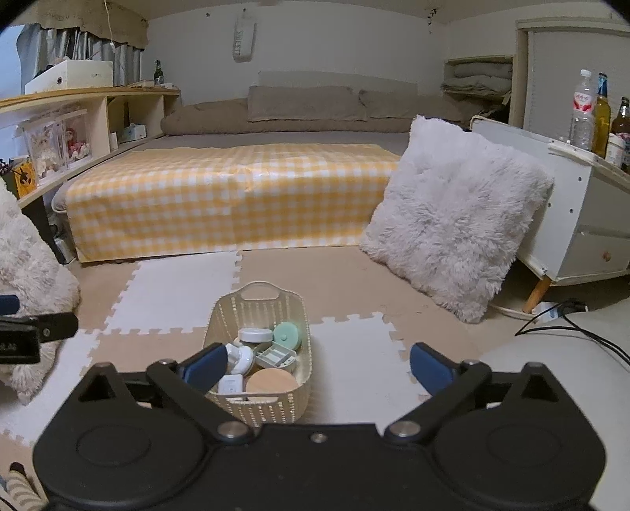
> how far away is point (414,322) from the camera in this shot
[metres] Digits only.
0.528
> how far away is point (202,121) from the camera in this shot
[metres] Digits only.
1.439
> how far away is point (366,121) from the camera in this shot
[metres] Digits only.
1.573
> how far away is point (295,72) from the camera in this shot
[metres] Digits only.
1.643
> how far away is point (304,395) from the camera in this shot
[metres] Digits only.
0.314
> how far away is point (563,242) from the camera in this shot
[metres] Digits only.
0.409
